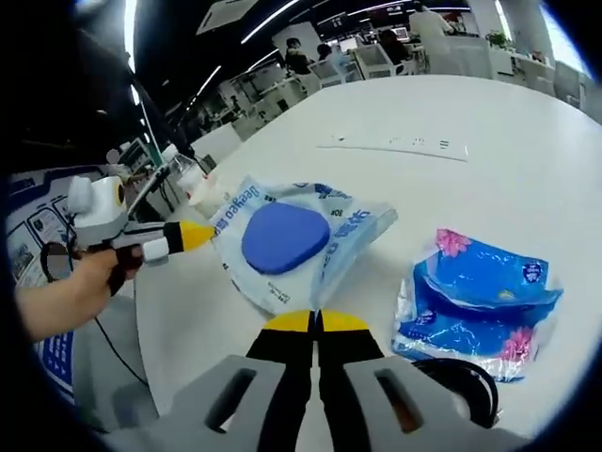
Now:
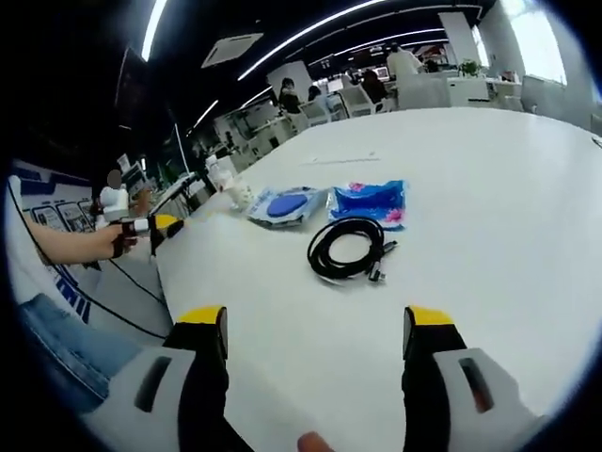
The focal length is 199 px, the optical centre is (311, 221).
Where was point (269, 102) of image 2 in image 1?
[276, 64]
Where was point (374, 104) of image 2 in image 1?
[395, 66]
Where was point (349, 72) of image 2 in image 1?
[360, 33]
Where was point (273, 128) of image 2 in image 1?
[281, 90]
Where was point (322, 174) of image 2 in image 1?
[357, 174]
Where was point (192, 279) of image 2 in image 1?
[164, 351]
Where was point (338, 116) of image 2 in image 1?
[352, 76]
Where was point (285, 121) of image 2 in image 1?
[294, 82]
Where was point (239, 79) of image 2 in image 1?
[242, 42]
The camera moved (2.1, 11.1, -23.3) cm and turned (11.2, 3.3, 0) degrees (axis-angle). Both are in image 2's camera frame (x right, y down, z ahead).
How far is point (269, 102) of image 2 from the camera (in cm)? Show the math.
Match in image 1: (276, 64)
Lens distortion: too large to triangulate
Depth by eye ≈ 483.6 cm
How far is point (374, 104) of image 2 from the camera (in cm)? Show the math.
Match in image 1: (395, 66)
Lens distortion: too large to triangulate
Depth by eye ≈ 222.3 cm
